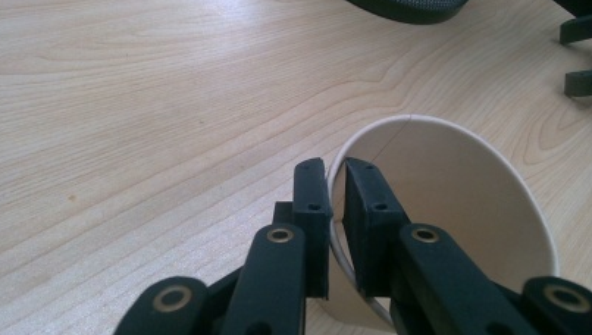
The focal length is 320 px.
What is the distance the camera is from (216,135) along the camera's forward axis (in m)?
0.189

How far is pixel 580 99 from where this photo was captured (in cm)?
30.4

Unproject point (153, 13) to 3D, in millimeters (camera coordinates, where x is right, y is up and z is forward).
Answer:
(-101, 109, 226)

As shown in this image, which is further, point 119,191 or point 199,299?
point 119,191

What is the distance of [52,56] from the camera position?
190 millimetres

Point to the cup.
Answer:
(447, 212)

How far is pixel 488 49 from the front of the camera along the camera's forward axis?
0.309m

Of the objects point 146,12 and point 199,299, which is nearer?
point 199,299

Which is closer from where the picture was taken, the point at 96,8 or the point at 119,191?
the point at 119,191

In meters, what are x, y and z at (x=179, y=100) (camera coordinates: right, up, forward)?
(-0.071, 0.041, 0.196)

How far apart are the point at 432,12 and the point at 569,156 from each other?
171 millimetres

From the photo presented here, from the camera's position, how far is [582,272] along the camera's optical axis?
0.660 ft

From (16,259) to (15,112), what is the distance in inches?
3.14

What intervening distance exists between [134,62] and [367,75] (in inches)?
6.48

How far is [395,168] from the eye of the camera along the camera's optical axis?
15.4 centimetres

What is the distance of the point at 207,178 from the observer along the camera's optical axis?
0.574 ft

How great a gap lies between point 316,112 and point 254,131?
0.046 metres

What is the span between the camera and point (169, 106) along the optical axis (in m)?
0.192
